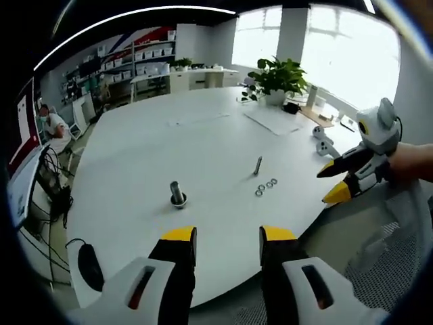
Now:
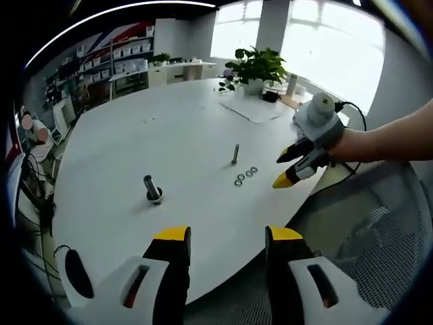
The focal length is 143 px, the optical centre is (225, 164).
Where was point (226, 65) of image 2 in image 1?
[248, 74]
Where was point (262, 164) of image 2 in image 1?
[282, 176]
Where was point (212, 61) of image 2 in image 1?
[233, 68]
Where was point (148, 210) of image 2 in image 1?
[171, 213]
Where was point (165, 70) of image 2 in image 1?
[187, 75]
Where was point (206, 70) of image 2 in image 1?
[227, 78]
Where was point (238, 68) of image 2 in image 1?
[260, 78]
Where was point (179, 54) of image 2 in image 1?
[201, 60]
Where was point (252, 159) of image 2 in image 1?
[273, 171]
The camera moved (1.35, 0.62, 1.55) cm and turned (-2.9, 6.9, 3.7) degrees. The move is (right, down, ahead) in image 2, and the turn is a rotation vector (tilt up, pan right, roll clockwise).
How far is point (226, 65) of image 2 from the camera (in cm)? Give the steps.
Match in image 1: (248, 74)
Lens distortion: too large to triangulate
Depth by eye ≈ 81.1 cm
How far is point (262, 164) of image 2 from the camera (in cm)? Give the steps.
Match in image 1: (282, 176)
Lens distortion: small
Corrected for the turn = (282, 176) rotated by (2.9, -6.9, -3.7) degrees = (263, 165)
Disparity in x = 263 − 262 = 1 px, too small to triangulate
Depth by eye ≈ 38.8 cm
